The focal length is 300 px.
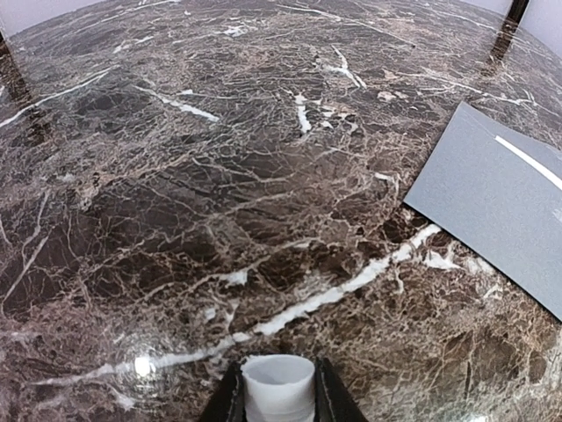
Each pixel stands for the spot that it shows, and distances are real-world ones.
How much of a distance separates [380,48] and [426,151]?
0.141 metres

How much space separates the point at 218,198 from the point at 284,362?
0.085m

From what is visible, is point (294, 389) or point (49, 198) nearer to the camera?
point (294, 389)

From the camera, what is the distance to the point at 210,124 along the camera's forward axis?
6.92 inches

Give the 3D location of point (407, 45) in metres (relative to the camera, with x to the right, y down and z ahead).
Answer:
(0.139, -0.174, 0.261)

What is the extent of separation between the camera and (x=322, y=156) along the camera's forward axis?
163 millimetres

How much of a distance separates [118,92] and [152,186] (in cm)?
10.7

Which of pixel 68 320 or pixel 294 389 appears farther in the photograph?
pixel 68 320

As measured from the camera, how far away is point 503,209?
0.139 m

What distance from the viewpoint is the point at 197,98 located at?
0.190 metres

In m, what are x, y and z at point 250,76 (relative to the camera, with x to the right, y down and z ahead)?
(-0.017, -0.099, 0.207)

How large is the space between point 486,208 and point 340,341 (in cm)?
11.2

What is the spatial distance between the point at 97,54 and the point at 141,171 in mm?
191

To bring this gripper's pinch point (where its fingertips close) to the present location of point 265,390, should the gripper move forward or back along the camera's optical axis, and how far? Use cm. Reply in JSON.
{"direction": "back", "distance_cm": 1.7}

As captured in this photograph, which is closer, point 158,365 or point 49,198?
point 158,365

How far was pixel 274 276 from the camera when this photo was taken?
0.125 metres

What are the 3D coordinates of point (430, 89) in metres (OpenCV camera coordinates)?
(0.131, -0.103, 0.215)

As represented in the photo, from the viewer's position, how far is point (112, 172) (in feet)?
0.504

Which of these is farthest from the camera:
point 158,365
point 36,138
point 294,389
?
point 36,138

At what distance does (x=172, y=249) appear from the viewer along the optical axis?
130mm

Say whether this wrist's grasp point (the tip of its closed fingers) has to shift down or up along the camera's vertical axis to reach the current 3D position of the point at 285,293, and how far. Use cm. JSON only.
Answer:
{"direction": "up", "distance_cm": 2.1}

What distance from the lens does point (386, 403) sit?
0.096m

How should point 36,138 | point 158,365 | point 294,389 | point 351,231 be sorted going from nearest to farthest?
point 294,389, point 158,365, point 351,231, point 36,138

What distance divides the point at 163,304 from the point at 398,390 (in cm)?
10.3

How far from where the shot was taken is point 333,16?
0.289 m

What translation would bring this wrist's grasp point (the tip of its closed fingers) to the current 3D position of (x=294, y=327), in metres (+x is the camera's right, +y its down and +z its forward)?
(0.006, -0.008, 0.021)

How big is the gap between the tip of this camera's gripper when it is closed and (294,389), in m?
0.017
